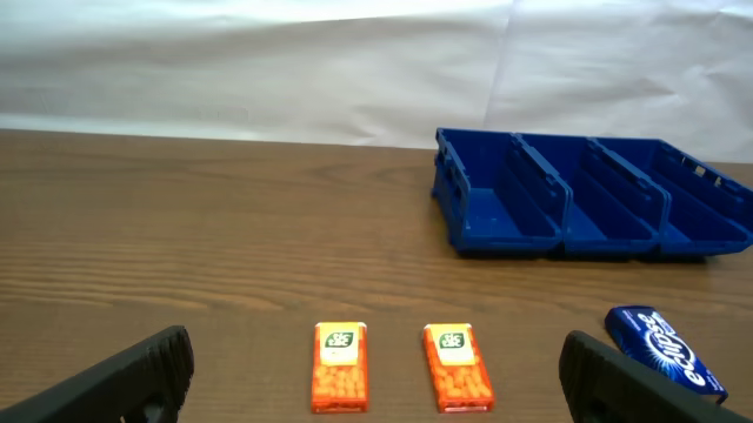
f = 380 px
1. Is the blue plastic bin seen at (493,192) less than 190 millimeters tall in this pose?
yes
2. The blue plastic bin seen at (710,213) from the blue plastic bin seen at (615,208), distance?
91 millimeters
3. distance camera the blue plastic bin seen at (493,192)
491 millimeters
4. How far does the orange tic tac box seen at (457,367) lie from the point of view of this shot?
264 millimeters
